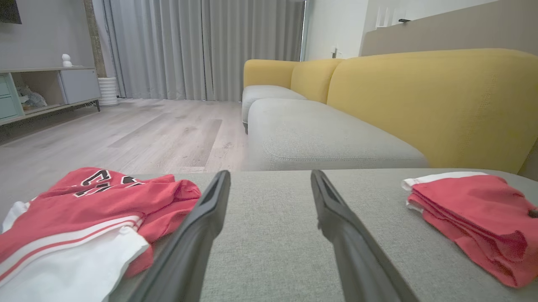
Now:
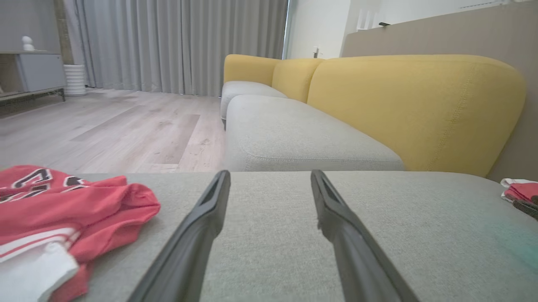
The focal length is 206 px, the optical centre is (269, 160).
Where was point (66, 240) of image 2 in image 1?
[134, 225]
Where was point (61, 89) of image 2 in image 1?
[96, 101]
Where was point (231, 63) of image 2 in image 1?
[251, 68]
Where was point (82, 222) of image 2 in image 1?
[144, 212]
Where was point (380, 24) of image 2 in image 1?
[400, 21]
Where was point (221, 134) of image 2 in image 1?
[243, 138]
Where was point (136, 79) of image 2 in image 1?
[162, 88]
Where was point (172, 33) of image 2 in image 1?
[194, 43]
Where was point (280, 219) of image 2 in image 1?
[306, 211]
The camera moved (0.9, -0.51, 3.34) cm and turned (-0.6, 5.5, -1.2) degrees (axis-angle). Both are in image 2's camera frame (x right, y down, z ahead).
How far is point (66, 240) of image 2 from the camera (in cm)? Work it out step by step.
Same point in image 1: (134, 225)
Lens distortion: too large to triangulate
Depth ≈ 16.6 cm
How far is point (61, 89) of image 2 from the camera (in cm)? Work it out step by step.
Same point in image 1: (96, 101)
Lens distortion: too large to triangulate
Depth ≈ 207.5 cm
